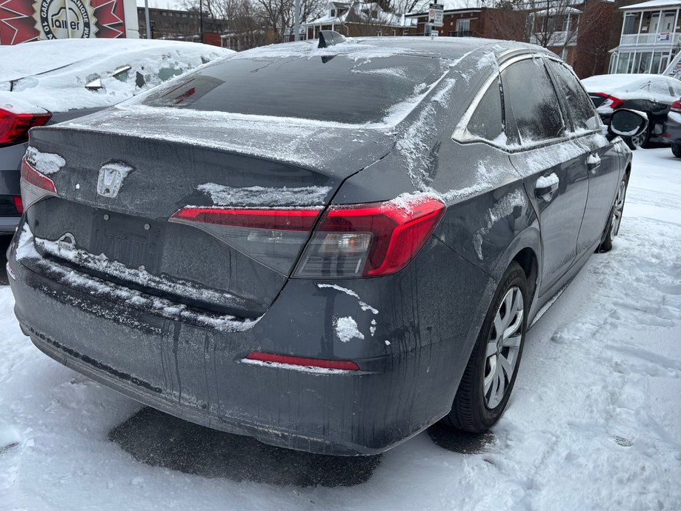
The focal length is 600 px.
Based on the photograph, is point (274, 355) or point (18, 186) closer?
point (274, 355)

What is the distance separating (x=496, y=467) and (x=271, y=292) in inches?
47.0

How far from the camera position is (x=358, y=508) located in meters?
2.08

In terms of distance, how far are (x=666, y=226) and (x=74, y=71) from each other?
18.5 ft

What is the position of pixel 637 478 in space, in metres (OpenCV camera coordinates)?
(1.11, 0.83, 2.28)

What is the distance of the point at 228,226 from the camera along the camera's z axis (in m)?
1.73

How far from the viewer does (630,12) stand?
46676 mm

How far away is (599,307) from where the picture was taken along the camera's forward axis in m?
3.94

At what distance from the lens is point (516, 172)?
2.42 meters

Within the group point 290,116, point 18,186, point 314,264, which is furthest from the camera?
point 18,186

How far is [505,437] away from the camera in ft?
8.22

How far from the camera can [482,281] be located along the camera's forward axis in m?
2.08

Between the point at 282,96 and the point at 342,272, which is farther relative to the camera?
the point at 282,96

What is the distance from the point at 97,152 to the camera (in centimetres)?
200

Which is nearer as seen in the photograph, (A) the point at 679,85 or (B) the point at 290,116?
(B) the point at 290,116

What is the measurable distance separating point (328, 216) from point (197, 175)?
1.41 feet

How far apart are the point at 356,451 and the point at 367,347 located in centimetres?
37

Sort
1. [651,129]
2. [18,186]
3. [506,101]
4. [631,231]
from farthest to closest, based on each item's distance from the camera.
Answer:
[651,129] → [631,231] → [18,186] → [506,101]

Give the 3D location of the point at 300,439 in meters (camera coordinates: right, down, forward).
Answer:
(-0.12, 0.56, 1.83)

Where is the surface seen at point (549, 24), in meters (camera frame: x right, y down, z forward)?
(8.85, -9.81, 25.59)

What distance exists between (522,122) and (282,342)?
5.47ft

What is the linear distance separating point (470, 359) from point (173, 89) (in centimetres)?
181

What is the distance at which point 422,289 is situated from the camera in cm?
182
